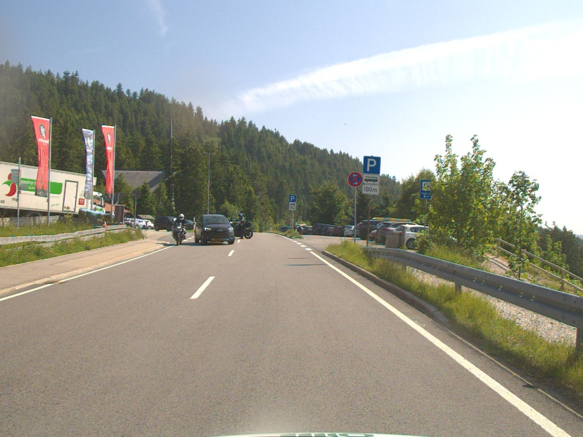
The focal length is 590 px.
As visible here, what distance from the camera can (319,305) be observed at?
10202 millimetres

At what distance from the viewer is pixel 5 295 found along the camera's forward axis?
37.6 feet

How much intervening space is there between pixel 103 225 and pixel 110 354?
77.0ft

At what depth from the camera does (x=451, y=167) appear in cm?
2308

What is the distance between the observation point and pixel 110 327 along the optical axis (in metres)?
8.16

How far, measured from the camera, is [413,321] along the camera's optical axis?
28.7ft

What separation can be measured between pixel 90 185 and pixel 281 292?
1064 inches

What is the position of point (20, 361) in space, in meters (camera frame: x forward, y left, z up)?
(6.18, 2.83, -1.42)

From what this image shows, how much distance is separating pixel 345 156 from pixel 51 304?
15002 millimetres

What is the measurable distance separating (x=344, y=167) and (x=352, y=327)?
15.1 metres

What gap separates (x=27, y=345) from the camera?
22.9 ft

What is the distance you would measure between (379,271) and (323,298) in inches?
149

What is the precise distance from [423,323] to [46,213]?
35.2 meters

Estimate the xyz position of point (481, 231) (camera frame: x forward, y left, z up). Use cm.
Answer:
(2161, -699, -43)

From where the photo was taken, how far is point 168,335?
7538 mm

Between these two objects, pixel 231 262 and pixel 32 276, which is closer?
pixel 32 276

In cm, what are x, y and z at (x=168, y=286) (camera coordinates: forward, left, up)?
(1279, 268, -141)

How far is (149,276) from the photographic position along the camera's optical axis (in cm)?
1496

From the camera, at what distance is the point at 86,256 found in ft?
69.0

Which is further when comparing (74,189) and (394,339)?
(74,189)

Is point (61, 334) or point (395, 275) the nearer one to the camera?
point (61, 334)

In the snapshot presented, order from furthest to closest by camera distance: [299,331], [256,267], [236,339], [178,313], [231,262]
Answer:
1. [231,262]
2. [256,267]
3. [178,313]
4. [299,331]
5. [236,339]

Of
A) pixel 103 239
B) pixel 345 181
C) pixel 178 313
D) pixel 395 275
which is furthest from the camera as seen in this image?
pixel 103 239
